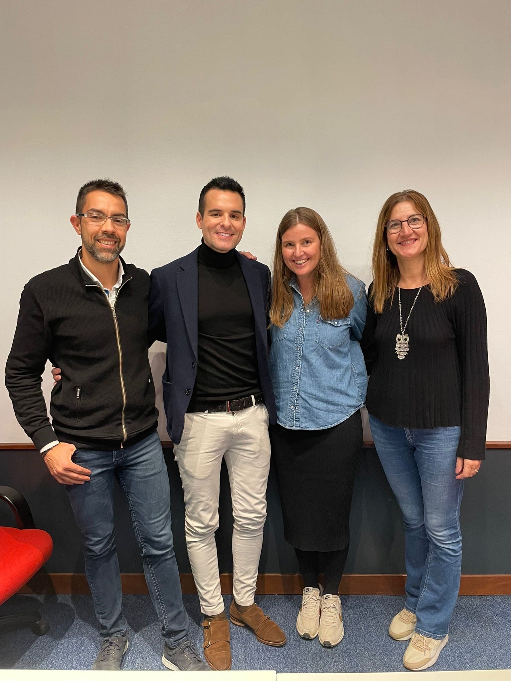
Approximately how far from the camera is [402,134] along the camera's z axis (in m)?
2.16

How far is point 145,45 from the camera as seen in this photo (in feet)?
6.94

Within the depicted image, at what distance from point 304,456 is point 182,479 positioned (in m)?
0.55

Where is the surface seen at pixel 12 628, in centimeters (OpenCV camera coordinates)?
(-112, 133, 208)

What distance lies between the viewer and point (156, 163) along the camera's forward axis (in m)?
2.17

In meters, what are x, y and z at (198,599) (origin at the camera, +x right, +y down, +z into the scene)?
(-0.29, 1.34, 2.33)

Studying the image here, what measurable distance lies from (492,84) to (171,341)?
6.33ft

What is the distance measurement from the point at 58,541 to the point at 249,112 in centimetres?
238

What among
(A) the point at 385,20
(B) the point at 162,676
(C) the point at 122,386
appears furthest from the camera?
(A) the point at 385,20

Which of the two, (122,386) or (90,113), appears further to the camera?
(90,113)

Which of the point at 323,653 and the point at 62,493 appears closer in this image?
the point at 323,653

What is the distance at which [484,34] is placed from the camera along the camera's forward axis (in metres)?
2.11

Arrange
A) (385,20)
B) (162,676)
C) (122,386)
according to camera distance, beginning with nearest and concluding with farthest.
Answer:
(162,676)
(122,386)
(385,20)

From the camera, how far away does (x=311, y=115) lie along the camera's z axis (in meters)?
2.15

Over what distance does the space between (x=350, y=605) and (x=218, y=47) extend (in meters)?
2.79

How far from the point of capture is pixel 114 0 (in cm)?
209

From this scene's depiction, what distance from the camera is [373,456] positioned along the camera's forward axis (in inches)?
90.4

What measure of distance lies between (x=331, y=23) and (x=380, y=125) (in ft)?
1.69

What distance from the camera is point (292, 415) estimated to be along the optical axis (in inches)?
76.6

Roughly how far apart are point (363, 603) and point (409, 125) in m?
2.37

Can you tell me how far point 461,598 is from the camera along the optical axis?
2.30 metres

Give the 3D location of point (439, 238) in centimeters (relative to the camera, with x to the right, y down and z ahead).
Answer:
(73, -41, 179)

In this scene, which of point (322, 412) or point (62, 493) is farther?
point (62, 493)
